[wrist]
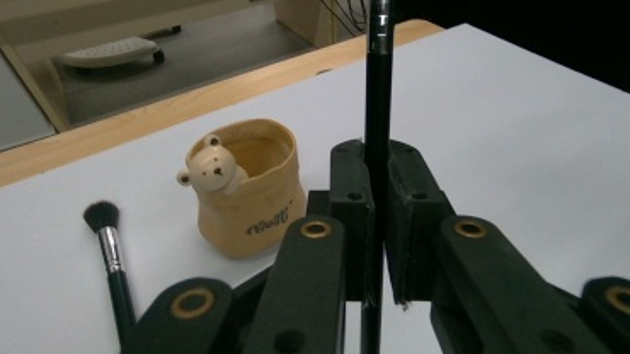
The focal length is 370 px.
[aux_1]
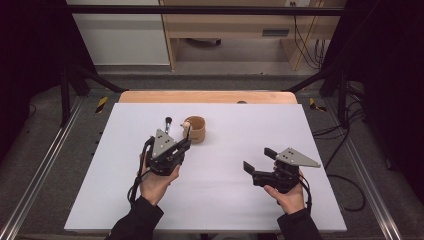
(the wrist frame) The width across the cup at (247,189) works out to 7.7 cm.
